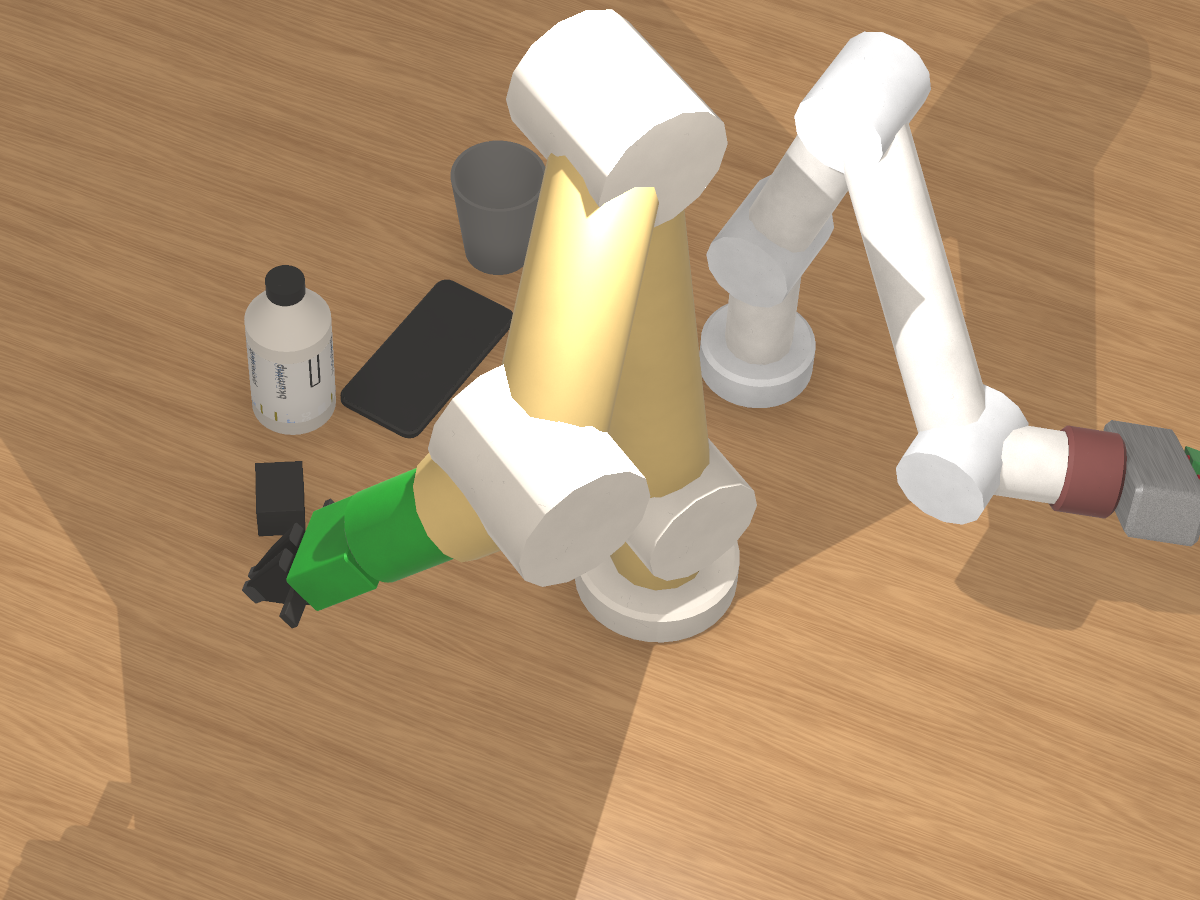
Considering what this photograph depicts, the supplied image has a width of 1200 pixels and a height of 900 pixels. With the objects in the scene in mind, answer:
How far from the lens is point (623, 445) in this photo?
2.057m

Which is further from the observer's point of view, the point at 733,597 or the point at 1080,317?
the point at 1080,317

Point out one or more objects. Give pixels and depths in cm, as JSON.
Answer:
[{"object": "cup", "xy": [496, 203], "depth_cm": 243.8}, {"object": "block", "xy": [279, 497], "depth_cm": 224.1}]

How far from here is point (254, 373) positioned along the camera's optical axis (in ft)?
7.474

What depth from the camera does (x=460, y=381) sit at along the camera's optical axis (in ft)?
7.702

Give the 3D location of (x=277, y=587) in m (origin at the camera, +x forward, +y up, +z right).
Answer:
(1.899, -0.088, -0.207)

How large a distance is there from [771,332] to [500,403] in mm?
575

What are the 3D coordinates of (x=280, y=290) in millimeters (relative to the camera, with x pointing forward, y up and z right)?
(2215, 120, -240)

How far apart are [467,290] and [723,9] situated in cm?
40.6

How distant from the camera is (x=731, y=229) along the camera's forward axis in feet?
7.298

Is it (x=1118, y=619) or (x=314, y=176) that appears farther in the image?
(x=314, y=176)

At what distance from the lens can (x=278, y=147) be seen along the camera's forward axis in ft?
8.218

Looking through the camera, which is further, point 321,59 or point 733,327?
point 321,59

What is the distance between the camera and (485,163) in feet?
7.892

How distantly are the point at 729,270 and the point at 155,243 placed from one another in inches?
19.80

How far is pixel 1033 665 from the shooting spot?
2209mm

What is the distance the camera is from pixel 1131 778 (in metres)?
2.152

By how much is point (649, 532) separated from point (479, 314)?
358mm
